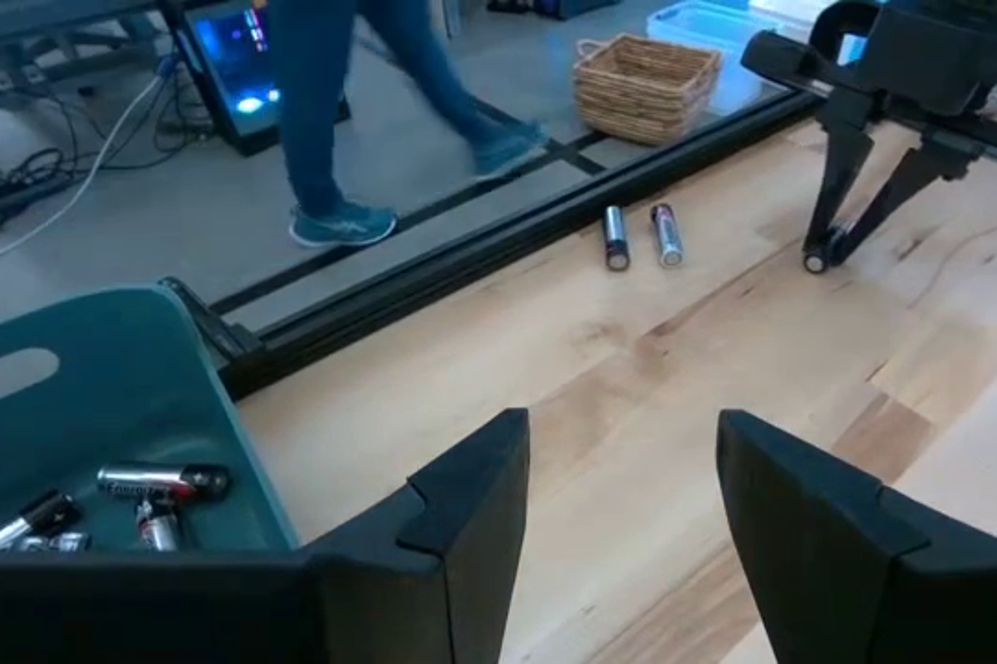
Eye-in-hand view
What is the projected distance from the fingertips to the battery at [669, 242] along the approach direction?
25.4 centimetres

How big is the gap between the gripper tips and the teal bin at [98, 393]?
23.8 centimetres

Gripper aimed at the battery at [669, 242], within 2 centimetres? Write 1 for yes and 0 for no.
0

